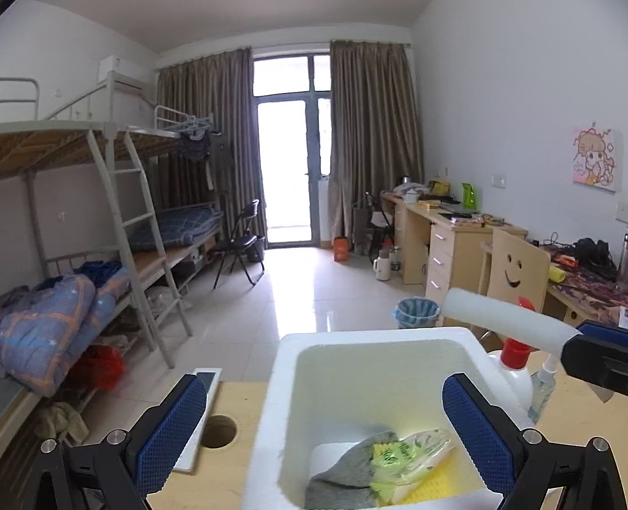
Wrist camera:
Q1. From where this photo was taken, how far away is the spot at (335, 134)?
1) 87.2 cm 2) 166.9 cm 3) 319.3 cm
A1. 3

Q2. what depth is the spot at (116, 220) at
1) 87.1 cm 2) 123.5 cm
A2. 2

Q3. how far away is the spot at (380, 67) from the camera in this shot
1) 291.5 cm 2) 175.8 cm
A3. 1

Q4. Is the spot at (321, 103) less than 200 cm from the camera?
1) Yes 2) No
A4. 2

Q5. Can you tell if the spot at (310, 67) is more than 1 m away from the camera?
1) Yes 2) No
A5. 1

